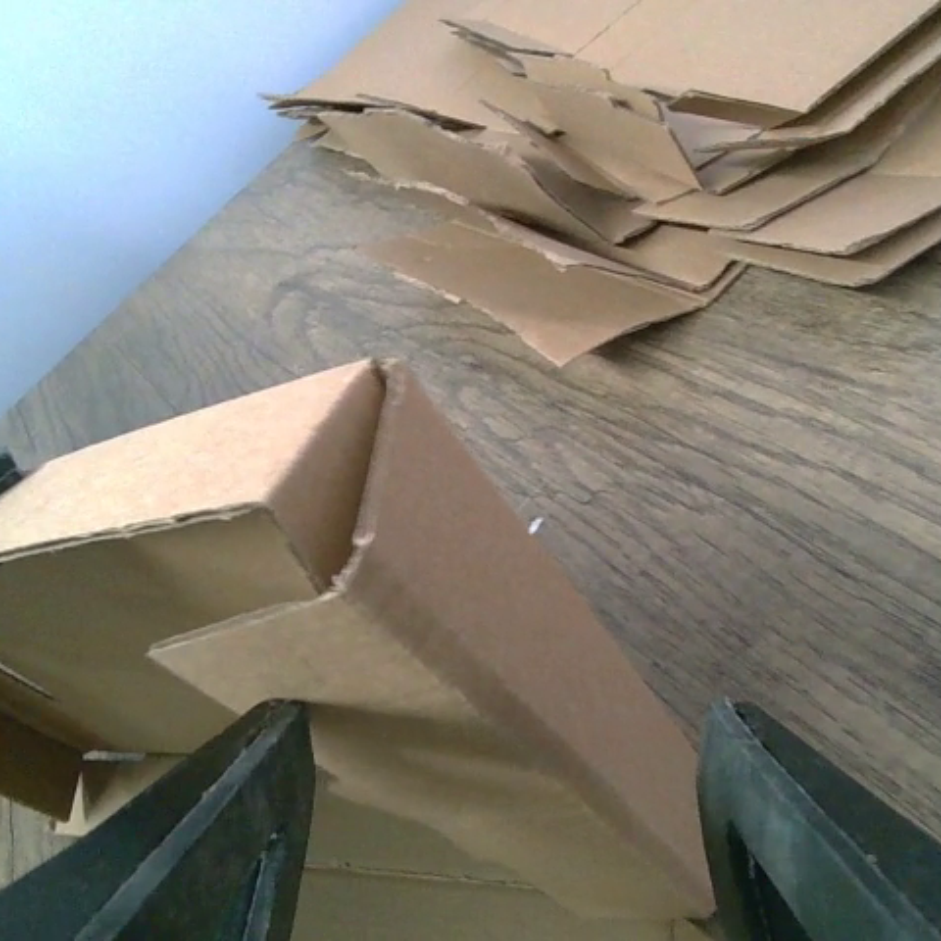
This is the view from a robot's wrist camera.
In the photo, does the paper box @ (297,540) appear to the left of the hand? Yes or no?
Yes
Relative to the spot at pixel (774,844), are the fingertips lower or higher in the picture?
Higher
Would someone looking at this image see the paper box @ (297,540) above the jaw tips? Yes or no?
Yes
